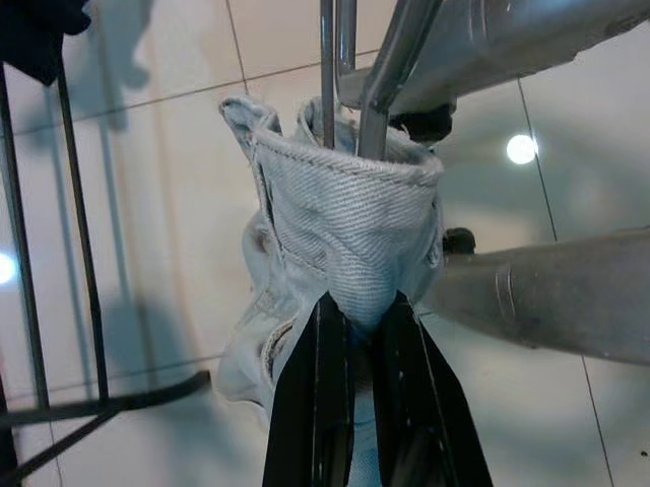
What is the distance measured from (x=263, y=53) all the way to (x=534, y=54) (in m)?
0.68

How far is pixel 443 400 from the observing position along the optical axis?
0.232ft

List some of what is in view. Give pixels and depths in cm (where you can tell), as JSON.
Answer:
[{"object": "hanger", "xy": [327, 71]}, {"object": "pale denim garment", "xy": [340, 238], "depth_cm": 7.8}]

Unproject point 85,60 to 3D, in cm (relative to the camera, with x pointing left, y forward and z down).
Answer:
(49.7, 83.3, -38.1)

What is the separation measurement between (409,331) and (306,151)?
3.9 cm

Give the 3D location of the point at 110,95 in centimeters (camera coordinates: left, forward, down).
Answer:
(44.3, 82.9, -30.5)

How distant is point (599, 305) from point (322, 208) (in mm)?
222

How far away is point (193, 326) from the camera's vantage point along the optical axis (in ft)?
2.68

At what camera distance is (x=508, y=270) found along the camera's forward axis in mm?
305

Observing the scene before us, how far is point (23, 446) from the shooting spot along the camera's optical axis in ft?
2.70

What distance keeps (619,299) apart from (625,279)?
1.1 centimetres

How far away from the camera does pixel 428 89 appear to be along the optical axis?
0.35 metres

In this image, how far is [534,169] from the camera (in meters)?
0.80

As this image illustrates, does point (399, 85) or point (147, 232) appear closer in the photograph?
point (399, 85)

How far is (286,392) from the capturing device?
0.239 feet

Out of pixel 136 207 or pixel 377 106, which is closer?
pixel 377 106

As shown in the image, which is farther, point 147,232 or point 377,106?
point 147,232

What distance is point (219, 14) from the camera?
0.83 meters
